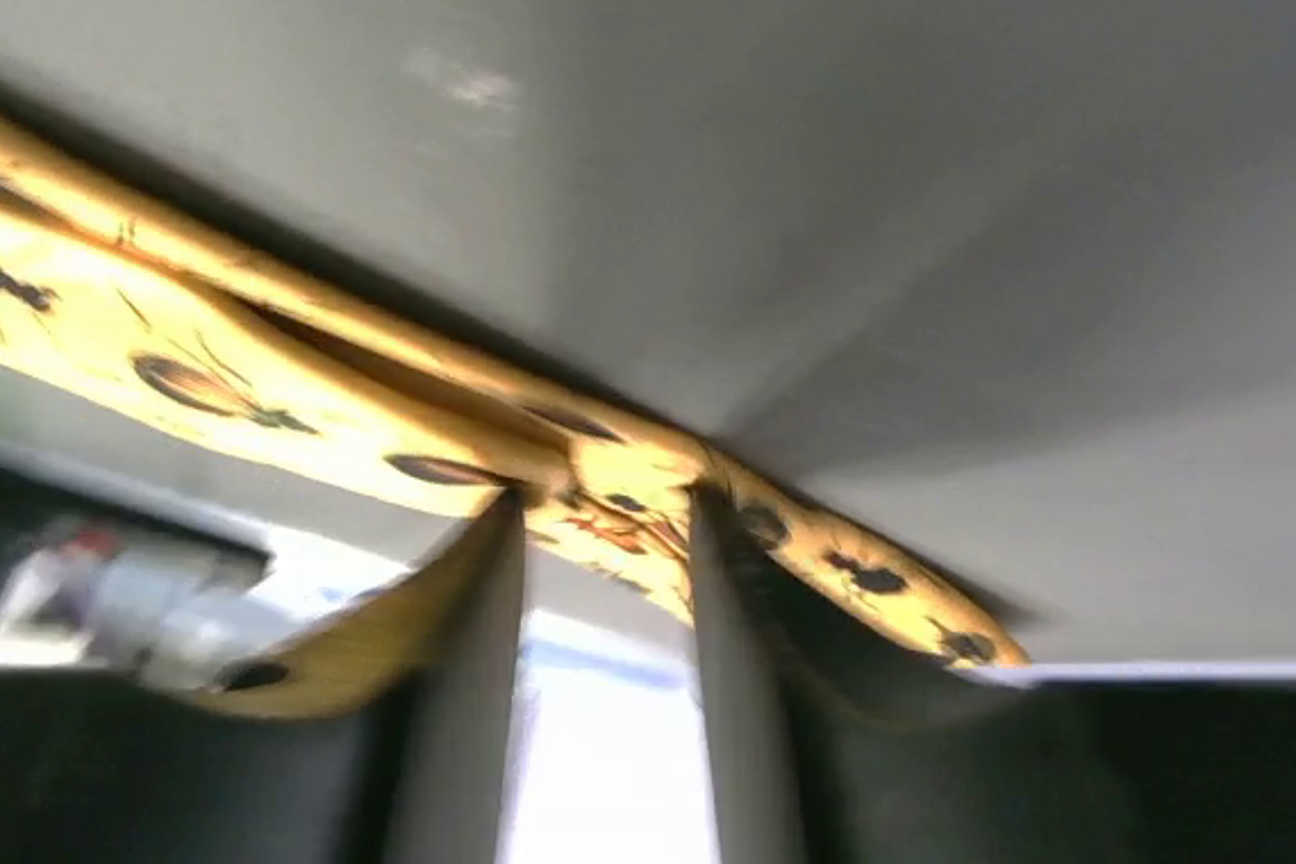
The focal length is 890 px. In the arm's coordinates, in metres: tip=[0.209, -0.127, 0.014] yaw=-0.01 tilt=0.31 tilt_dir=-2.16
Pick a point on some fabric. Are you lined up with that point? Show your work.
Fabric: at (48, 269)
Spot straight below the gripper: (609, 505)
Gap right in the picture ~ -0.070 m
Gap up in the picture ~ 0.051 m
Picture right, in the arm's axes = (cos(yaw), sin(yaw)) = (cos(-0.01), sin(-0.01)) = (1.000, -0.010)
Picture up, in the arm's axes = (-sin(yaw), cos(yaw)) = (0.010, 1.000)
Move = gap right * picture right + gap up * picture up = -0.070 * (1.000, -0.010) + 0.051 * (0.010, 1.000) = (-0.069, 0.052) m
New position = tip + move = (0.209, -0.127) + (-0.069, 0.052) = (0.140, -0.075) m
Distance to move = sqrt((-0.069)**2 + 0.052**2) = 0.086 m
Lined up (within 0.02 m)? 0.086 >= 0.02, so no
